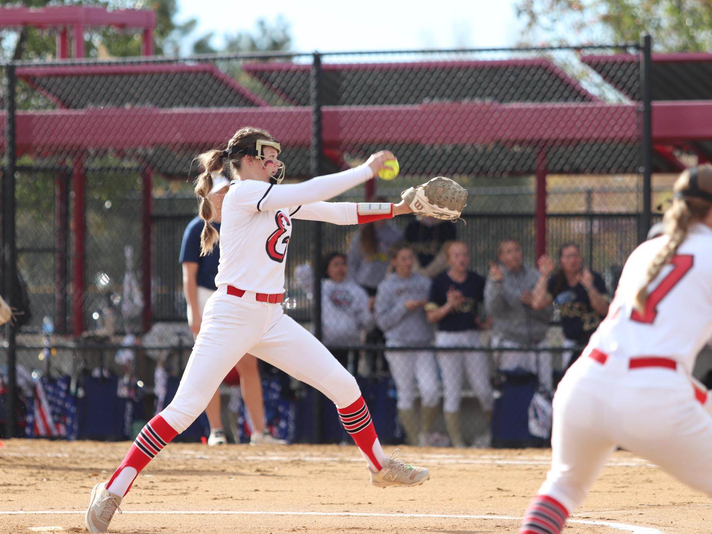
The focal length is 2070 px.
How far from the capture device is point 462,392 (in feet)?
63.5

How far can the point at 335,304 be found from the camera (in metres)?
18.6

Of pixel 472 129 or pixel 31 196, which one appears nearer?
pixel 472 129

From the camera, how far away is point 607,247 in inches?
834

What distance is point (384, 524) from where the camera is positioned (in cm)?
1019

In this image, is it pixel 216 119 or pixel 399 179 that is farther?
pixel 399 179

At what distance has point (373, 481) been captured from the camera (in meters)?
10.6

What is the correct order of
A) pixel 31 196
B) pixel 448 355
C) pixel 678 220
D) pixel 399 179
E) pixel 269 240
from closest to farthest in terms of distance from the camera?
pixel 678 220 < pixel 269 240 < pixel 448 355 < pixel 31 196 < pixel 399 179

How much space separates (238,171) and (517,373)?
8.16 meters

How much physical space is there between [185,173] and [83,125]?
187 inches

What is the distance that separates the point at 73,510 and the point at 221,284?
6.01 ft

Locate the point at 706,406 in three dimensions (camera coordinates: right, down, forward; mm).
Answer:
(1075, 428, 6348)

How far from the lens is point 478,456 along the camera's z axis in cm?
1626

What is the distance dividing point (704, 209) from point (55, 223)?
1741 centimetres

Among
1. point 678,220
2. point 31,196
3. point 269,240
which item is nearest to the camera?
point 678,220

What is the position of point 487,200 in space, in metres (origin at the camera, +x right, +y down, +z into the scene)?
(2.36, -1.19, 37.05)

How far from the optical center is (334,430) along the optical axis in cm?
1825

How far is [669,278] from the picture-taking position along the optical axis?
6.05m

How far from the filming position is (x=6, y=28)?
26.2 m

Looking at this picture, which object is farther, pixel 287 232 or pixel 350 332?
pixel 350 332

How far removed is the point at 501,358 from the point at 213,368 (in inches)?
340

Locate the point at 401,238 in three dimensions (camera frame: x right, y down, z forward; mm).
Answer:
(454, -285, 20592)

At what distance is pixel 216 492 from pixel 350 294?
6.29 meters
